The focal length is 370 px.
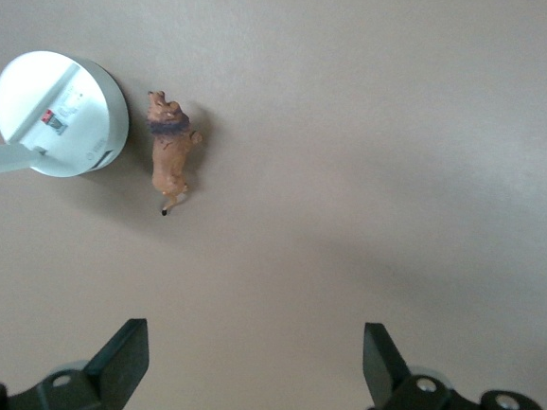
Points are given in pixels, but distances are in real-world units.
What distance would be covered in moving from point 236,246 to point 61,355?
281mm

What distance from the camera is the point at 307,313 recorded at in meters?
0.407

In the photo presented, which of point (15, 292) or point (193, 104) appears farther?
point (15, 292)

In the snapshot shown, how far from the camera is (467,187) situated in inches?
13.74

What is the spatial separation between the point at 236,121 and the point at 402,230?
19.9cm

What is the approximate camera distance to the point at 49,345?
46.6cm

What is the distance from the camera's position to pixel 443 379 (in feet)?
1.334

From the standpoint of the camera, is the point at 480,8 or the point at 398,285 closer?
the point at 480,8

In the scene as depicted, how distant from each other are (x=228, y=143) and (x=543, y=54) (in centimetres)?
29.3

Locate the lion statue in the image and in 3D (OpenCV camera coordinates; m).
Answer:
(168, 151), at (-0.091, -0.046, 0.321)

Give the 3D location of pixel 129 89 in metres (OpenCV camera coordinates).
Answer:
(-0.144, -0.115, 0.367)

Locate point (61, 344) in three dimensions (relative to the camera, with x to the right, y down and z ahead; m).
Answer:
(-0.268, 0.175, 0.463)

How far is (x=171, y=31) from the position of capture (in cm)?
34.7

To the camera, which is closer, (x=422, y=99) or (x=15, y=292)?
(x=422, y=99)

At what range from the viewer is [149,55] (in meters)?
0.355

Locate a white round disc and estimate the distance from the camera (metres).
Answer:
[61,115], 0.357 metres

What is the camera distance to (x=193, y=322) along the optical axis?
429 mm

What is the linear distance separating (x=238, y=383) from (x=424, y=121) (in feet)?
1.186

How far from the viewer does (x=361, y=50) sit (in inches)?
13.00
